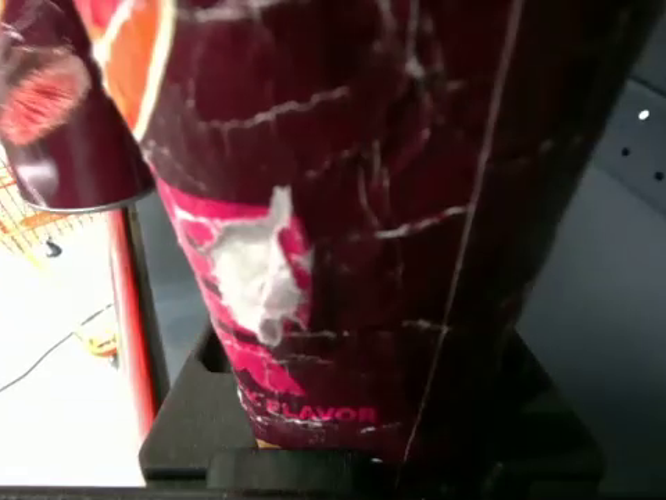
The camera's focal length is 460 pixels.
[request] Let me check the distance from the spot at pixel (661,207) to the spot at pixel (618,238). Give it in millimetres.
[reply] Straight line: 31 millimetres.
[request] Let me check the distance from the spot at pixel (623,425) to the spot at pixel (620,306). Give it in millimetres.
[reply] Straight line: 69 millimetres.
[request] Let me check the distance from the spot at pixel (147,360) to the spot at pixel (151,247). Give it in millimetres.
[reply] Straight line: 75 millimetres.
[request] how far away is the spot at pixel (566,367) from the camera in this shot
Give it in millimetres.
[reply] It's about 225 millimetres away.
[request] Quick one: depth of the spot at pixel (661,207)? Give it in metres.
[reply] About 0.282 metres.
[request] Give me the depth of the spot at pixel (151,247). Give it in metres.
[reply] 0.263 metres, roughly.
